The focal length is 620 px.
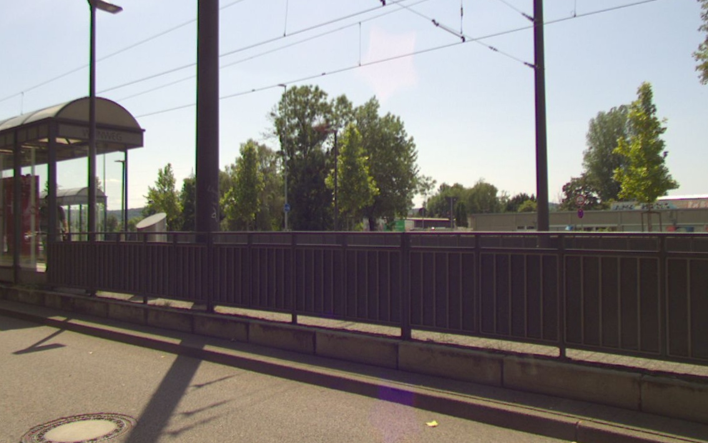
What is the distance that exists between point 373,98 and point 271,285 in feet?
199

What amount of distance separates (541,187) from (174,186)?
50.2 m

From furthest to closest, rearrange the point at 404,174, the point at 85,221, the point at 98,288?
the point at 404,174, the point at 85,221, the point at 98,288

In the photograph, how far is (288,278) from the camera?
6.63 meters

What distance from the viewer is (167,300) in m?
7.96

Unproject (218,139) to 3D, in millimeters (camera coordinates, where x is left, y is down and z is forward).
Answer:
(1842, -1092, 8367)

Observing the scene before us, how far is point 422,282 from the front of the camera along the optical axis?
5.58m

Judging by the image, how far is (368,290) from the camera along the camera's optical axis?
5.95 meters

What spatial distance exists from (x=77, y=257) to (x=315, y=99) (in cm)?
5606

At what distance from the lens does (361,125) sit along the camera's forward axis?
65.5 metres

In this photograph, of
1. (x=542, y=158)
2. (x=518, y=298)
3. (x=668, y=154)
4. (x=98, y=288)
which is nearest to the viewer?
(x=518, y=298)

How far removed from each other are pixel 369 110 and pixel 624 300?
60.8 meters

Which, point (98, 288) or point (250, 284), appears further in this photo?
point (98, 288)

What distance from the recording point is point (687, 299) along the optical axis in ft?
14.2

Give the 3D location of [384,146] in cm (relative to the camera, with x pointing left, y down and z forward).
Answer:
(-303, -743, 6361)

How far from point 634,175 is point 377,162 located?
124ft

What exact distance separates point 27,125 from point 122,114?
1.63m

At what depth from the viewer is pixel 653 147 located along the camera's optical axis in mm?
30452

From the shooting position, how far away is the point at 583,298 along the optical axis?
4.71 meters

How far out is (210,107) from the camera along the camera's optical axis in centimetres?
814

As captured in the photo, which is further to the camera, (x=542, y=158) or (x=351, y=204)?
(x=351, y=204)

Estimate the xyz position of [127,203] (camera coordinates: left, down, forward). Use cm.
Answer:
(421, -32, 1130)

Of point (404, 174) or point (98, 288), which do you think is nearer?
point (98, 288)
